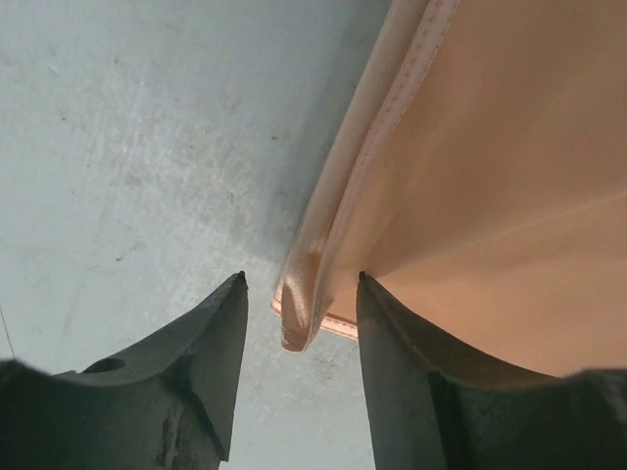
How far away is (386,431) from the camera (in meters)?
0.099

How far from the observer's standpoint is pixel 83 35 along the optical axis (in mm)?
129

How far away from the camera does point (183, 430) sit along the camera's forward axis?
0.071 metres

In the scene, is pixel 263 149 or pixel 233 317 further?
pixel 263 149

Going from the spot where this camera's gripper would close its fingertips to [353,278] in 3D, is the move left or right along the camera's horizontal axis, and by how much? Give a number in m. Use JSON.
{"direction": "right", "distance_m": 0.019}

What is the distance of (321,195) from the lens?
147mm

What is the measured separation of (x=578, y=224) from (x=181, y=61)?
14.1cm

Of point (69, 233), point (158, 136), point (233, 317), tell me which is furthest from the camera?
point (69, 233)

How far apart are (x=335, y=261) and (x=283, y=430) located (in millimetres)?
110

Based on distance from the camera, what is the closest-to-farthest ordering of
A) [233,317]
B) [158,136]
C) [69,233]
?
1. [233,317]
2. [158,136]
3. [69,233]

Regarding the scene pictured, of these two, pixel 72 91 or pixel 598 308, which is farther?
pixel 598 308

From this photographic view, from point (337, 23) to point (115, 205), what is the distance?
10.2cm

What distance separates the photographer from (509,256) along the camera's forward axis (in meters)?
0.151

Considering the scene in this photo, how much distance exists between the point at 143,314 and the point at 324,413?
0.098 m

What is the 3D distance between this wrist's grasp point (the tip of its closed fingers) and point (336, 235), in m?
0.021

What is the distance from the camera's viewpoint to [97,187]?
0.505 ft

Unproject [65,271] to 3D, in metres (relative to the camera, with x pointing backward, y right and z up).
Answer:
(-0.174, -0.104, -0.015)

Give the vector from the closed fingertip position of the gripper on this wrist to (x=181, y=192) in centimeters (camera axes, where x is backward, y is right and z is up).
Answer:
(-0.3, -4.3, 3.2)

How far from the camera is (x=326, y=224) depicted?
148 mm

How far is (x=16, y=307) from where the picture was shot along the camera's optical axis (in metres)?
0.185

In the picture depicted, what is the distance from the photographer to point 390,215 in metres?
0.148

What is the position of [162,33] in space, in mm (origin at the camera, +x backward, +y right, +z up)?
(-127, -46, 61)

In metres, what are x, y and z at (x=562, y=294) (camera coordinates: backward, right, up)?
(-0.158, 0.093, -0.022)

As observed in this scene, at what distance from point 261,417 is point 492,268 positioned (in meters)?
0.133

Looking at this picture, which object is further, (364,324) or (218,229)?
(218,229)

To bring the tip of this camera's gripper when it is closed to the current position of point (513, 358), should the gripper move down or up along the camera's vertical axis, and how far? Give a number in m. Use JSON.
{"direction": "down", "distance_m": 0.034}

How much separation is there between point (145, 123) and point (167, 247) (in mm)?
48
